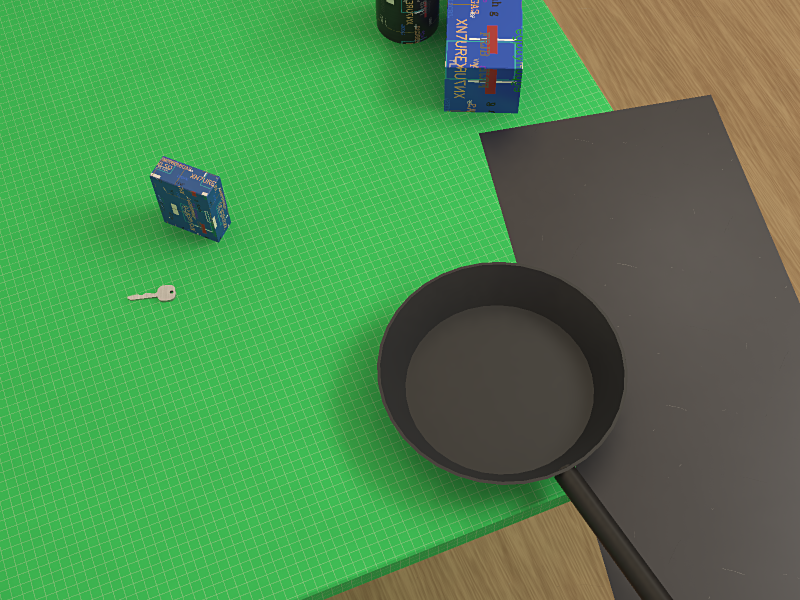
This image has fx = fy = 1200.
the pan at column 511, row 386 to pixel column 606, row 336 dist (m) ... 0.11
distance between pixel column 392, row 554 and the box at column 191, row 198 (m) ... 0.41
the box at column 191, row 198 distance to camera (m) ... 1.23
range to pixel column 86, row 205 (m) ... 1.31
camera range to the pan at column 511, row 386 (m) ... 1.19
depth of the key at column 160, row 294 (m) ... 1.25
